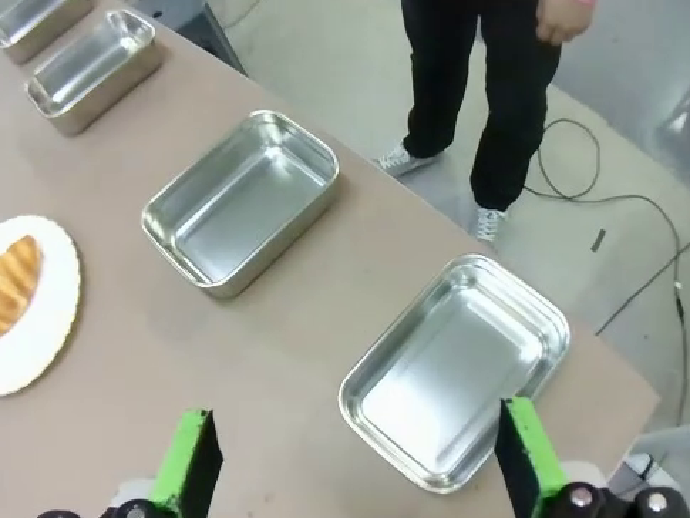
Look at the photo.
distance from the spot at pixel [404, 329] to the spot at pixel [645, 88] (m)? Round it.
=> 1.8m
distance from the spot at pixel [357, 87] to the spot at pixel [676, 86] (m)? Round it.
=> 1.3m
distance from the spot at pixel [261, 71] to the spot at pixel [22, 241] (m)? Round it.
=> 1.5m
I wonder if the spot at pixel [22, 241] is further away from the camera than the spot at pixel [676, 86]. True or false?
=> False
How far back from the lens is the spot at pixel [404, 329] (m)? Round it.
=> 0.4m
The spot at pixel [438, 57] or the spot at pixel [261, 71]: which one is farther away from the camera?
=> The spot at pixel [261, 71]
